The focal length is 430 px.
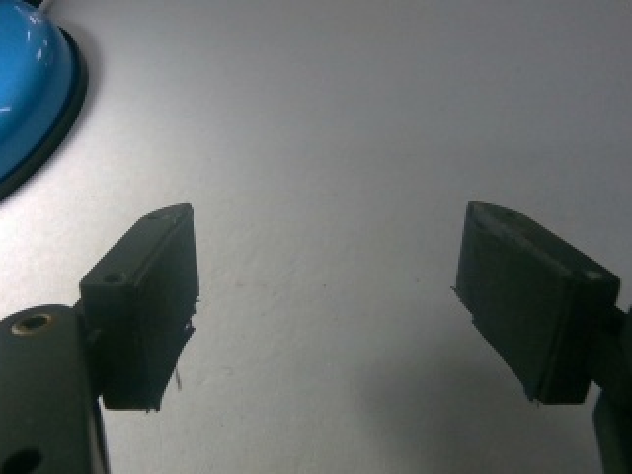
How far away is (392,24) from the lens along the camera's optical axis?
0.629ft

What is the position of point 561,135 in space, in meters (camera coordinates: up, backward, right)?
(0.035, -0.149, 0.084)

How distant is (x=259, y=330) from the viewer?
0.421 ft

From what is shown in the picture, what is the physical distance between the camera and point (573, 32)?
17.4 centimetres

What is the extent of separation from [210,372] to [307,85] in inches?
4.72

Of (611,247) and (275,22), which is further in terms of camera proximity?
(275,22)

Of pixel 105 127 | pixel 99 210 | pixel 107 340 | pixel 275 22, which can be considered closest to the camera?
pixel 107 340

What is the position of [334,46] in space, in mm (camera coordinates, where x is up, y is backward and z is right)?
(84, -190, 8)

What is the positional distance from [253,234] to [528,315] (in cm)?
9.2

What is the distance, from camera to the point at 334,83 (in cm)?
17.8

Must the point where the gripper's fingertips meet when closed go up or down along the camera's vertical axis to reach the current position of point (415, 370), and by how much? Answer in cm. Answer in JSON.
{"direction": "down", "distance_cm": 2.9}

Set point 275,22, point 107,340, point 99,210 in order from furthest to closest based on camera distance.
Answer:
1. point 275,22
2. point 99,210
3. point 107,340

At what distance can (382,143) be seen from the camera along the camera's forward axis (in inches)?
6.24

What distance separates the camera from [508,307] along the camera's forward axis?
0.270 ft

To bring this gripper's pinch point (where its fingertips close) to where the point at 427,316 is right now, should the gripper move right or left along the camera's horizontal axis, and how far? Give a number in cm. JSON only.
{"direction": "right", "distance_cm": 2.8}

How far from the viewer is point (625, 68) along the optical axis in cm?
16.1

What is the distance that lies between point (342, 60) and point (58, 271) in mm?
141

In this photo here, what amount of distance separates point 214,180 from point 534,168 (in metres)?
0.11

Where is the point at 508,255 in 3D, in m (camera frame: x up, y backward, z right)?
(-0.004, -0.082, 0.036)

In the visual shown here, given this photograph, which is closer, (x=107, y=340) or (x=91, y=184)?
(x=107, y=340)

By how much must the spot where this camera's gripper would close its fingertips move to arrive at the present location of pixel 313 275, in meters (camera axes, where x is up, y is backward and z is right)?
(-0.006, -0.023, -0.005)

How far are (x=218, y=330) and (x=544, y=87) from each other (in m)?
0.14

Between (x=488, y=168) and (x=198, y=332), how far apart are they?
10.9cm

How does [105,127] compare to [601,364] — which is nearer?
[601,364]

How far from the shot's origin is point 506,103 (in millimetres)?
160

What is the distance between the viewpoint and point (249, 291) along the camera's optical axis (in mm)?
135

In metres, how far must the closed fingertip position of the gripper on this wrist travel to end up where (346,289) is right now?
0.02
